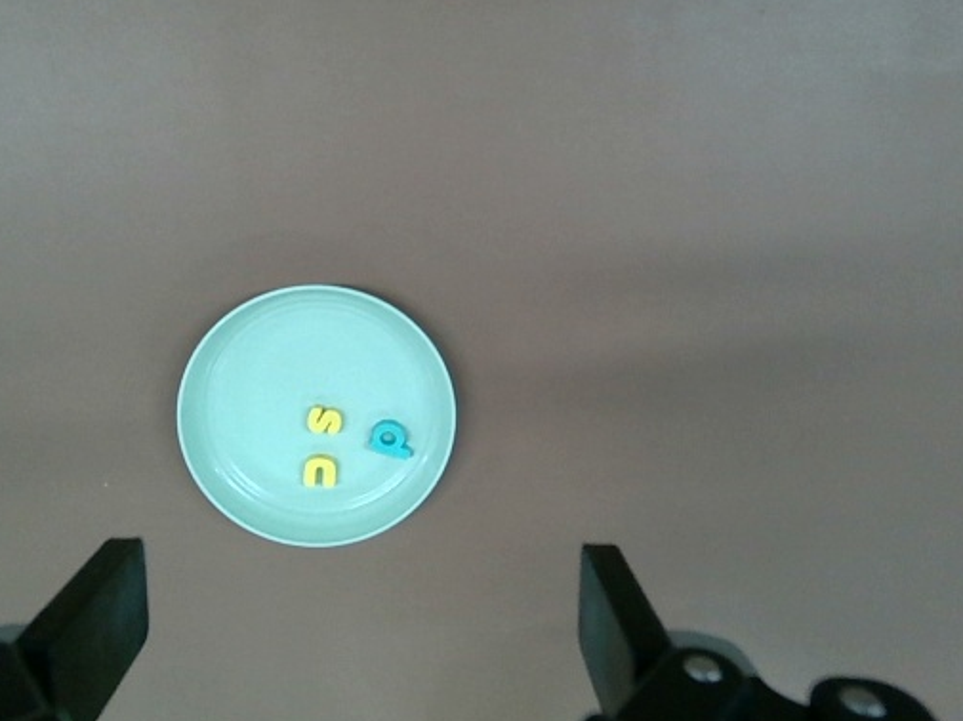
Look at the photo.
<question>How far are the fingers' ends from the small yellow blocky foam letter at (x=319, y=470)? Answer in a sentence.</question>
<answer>The gap is 40.2 centimeters.</answer>
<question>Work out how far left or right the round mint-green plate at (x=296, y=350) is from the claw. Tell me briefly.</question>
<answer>Probably 7.4 centimeters to the left.</answer>
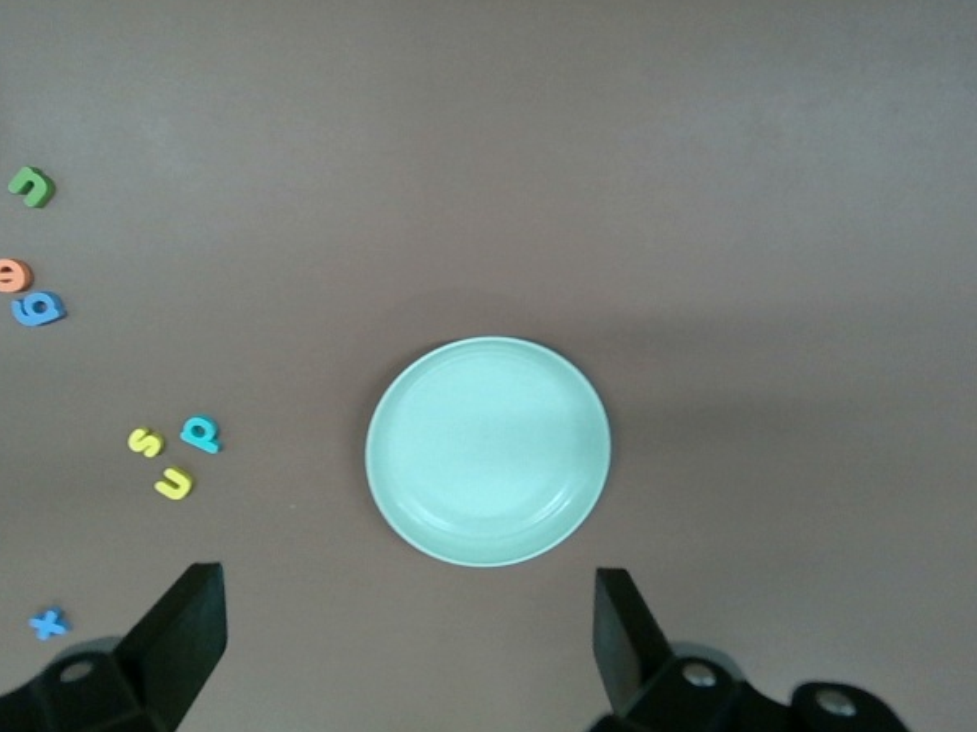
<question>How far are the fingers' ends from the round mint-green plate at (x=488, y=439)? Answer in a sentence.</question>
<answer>The gap is 37.0 centimeters.</answer>
